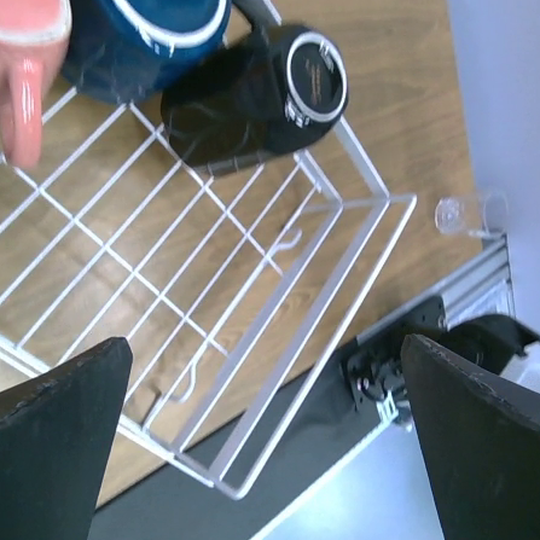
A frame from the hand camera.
> Find the black mug. Give the pixel, then the depth in cm. Answer in JSON.
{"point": [242, 108], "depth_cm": 27.3}
